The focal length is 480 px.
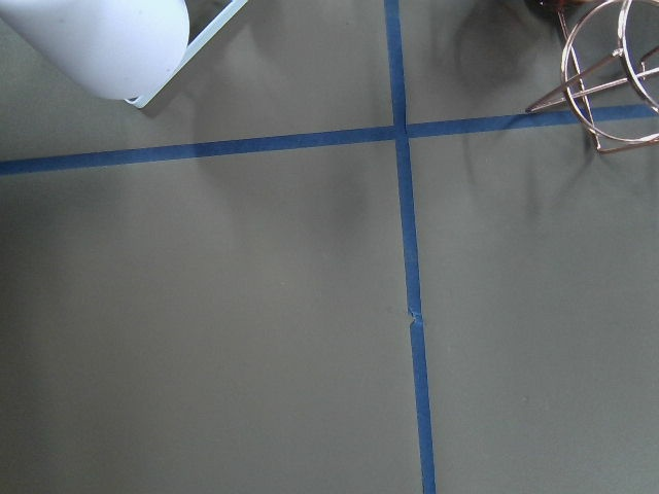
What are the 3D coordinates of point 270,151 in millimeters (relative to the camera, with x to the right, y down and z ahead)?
(-43, -70, 343)

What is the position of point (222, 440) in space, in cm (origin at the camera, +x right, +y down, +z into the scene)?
(-8.0, 14.3, 35.8)

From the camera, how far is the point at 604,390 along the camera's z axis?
1.167 ft

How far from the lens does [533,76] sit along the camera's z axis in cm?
34.0

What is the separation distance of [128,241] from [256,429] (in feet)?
0.551

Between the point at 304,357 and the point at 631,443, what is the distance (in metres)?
0.255

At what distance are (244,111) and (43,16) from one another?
0.166m

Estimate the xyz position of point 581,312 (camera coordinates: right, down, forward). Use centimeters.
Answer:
(18.5, 4.6, 35.2)

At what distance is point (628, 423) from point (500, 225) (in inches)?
7.05

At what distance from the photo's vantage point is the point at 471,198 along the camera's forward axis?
34.6cm

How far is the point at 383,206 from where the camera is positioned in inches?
13.61

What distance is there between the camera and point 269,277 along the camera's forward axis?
349 millimetres

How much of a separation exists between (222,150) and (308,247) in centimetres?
9.2

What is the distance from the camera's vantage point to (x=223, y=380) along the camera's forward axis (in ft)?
1.163

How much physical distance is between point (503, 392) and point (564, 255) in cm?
11.1

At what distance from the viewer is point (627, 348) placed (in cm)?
35.4

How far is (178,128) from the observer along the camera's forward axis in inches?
13.44

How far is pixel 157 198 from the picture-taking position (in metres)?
0.345
